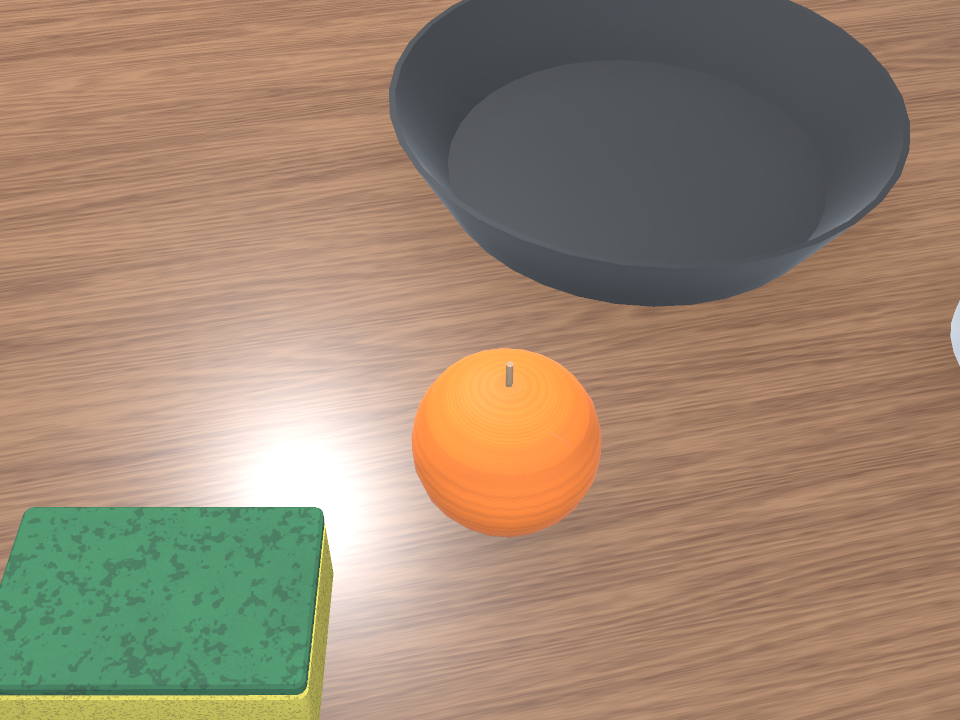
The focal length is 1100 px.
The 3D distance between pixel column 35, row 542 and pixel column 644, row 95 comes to 382 mm.
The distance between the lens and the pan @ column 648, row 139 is 555 mm.
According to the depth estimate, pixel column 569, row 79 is 591 mm from the camera.
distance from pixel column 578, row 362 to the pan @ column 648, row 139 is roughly 156 mm
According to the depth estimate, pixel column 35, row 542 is 349 mm from the camera.
